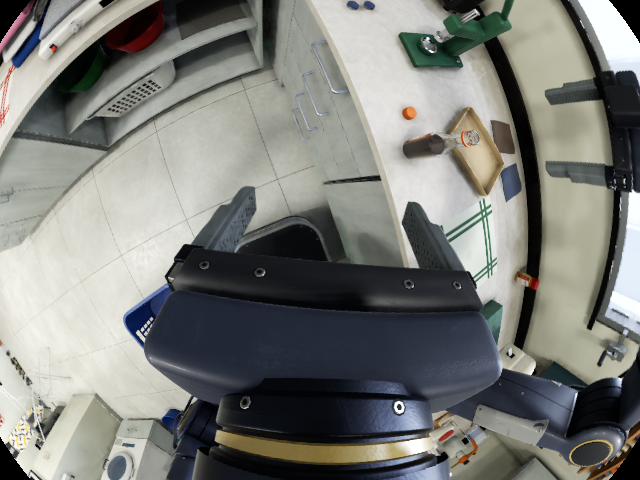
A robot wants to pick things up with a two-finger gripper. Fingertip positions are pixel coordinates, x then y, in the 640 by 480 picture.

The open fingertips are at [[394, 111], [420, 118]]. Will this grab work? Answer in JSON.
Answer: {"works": true}

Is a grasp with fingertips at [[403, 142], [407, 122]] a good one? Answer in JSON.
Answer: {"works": false, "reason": "misses"}

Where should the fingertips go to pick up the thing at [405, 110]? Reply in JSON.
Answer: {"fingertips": [[402, 104], [412, 123]]}

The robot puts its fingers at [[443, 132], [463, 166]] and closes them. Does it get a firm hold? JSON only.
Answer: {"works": false, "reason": "slips"}

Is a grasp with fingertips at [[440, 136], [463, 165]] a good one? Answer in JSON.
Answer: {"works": false, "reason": "misses"}

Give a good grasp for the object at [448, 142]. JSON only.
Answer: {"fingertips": [[454, 125], [462, 155]]}

